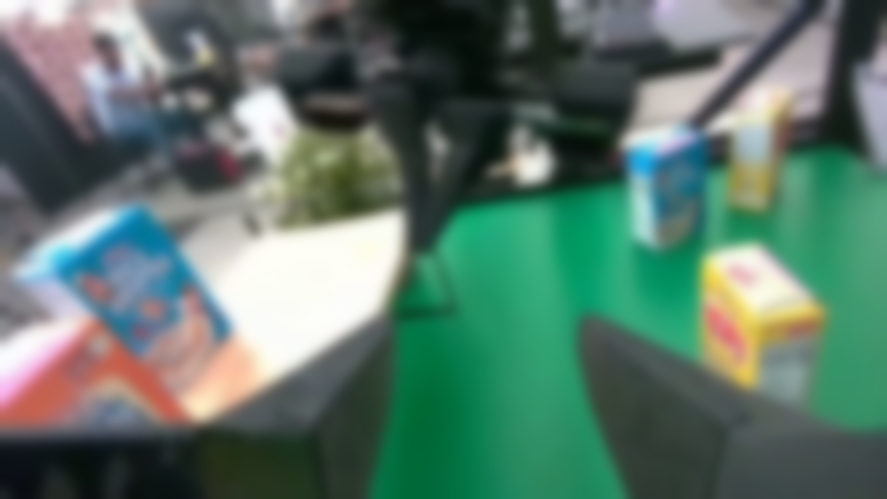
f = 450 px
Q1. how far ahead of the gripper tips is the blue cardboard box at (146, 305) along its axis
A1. 17.9 cm

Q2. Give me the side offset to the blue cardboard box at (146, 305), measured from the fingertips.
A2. 21.9 cm to the left

